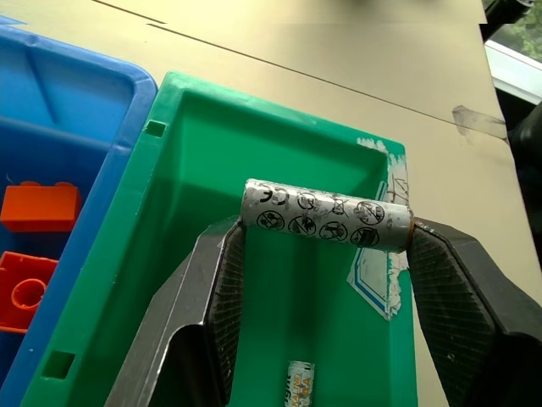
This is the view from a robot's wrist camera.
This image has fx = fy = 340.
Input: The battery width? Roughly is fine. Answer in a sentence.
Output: My estimate is 13 millimeters.
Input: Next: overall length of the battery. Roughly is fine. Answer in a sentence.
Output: It's 49 millimeters long.
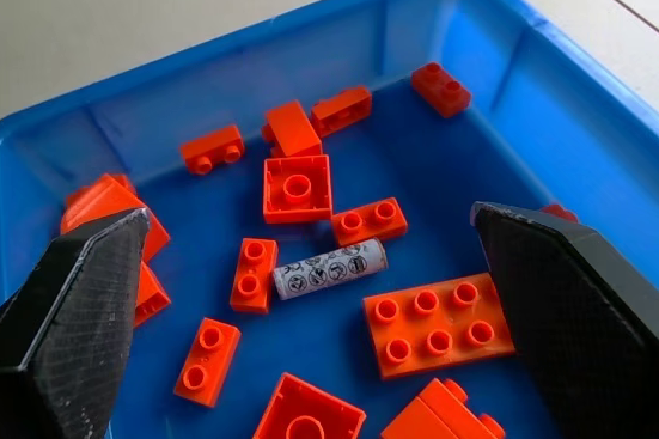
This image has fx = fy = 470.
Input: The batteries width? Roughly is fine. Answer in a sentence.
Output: My estimate is 13 millimeters.
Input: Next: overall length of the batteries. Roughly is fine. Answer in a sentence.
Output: It's 46 millimeters long.
